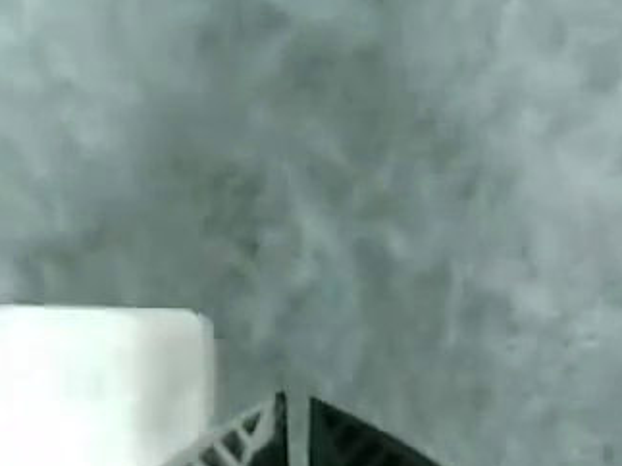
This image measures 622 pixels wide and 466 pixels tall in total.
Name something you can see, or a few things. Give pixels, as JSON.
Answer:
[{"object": "white block", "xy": [85, 432]}]

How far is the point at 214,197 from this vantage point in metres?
0.128

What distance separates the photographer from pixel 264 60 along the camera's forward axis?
12.4 centimetres

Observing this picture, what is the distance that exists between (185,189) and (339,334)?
3.1 cm

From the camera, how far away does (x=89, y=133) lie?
0.417 feet

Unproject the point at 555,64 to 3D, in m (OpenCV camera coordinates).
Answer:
(0.034, -0.024, 0.122)

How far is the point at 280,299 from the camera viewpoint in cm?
12.9

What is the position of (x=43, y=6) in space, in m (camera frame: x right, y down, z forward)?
(-0.037, -0.031, 0.125)

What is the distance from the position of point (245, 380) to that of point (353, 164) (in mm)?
36

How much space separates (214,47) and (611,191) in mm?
60

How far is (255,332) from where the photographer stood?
13.0 centimetres

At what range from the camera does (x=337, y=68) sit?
124mm

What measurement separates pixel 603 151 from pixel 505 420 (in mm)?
43

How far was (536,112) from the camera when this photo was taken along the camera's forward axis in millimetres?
124

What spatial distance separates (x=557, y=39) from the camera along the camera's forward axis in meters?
0.122
